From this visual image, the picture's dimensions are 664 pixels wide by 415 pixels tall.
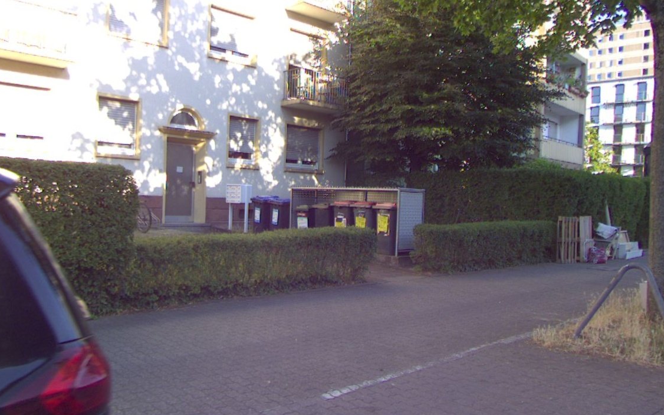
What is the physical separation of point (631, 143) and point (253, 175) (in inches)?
3218

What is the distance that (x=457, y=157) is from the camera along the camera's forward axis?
20.7m

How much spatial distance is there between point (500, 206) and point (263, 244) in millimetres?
10435

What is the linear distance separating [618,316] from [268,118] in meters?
12.2

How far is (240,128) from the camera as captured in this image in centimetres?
1745

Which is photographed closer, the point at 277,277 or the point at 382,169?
the point at 277,277

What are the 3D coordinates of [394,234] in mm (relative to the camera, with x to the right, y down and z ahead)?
(1254, 524, 12388)

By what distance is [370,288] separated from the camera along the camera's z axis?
30.6ft

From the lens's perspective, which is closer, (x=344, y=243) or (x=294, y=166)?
(x=344, y=243)

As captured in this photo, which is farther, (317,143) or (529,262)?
(317,143)

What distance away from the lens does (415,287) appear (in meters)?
9.56

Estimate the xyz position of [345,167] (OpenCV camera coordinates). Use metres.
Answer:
(0.42, -1.34, 20.79)

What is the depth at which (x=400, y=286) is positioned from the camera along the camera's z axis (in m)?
9.78

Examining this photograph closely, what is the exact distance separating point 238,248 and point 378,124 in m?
10.4

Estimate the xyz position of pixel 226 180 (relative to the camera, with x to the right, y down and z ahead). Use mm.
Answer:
(-3086, -743, 16924)

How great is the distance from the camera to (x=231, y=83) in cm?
1694

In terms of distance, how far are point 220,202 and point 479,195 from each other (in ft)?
24.3

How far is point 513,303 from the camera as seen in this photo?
341 inches

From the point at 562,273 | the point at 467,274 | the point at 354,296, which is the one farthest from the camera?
the point at 562,273

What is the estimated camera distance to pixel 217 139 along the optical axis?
16600mm

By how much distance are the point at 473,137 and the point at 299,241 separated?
960cm

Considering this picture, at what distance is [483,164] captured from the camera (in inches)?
711

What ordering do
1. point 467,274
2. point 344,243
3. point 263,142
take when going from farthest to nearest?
1. point 263,142
2. point 467,274
3. point 344,243
